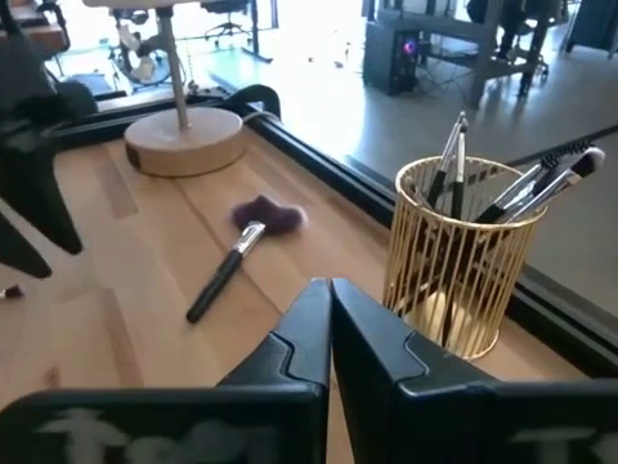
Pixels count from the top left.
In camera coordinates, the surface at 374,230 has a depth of 37.5 centimeters.
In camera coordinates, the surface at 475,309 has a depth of 24.2 centimeters.
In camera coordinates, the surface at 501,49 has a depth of 315.2 centimeters.
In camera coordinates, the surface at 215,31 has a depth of 459.1 centimeters.
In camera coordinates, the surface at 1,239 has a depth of 23.5 centimeters.
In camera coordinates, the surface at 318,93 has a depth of 339.0 centimeters.
